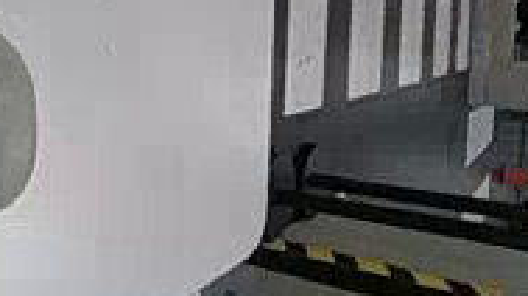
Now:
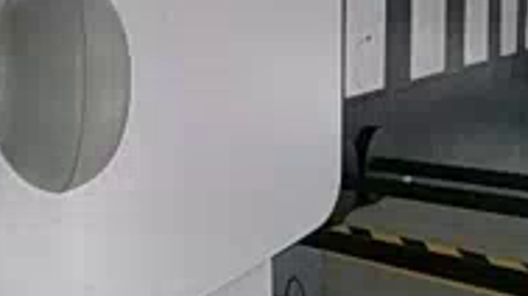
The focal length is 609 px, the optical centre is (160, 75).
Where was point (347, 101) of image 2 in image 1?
[283, 122]
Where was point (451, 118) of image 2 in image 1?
[385, 137]
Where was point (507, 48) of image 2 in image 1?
[438, 71]
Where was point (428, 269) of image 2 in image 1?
[358, 287]
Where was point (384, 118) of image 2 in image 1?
[321, 136]
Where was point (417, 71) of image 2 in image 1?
[354, 91]
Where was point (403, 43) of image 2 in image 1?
[342, 65]
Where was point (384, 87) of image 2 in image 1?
[321, 107]
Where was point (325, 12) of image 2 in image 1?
[256, 61]
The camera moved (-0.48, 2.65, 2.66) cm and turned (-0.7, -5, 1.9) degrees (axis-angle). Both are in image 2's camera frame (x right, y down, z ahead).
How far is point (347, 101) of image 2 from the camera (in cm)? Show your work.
In image 1: (283, 122)
Lens distortion: small
Without the rotation = (283, 122) rotated by (0.7, 5, -1.9) degrees = (341, 110)
Shift in y = 110 - 101 = 9 px, too small to triangulate
Depth ≈ 230.7 cm
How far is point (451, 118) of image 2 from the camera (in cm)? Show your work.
In image 1: (385, 137)
Lens distortion: small
Without the rotation = (385, 137) rotated by (0.7, 5, -1.9) degrees = (449, 123)
Shift in y = 123 - 118 = 5 px, too small to triangulate
Depth ≈ 339.1 cm
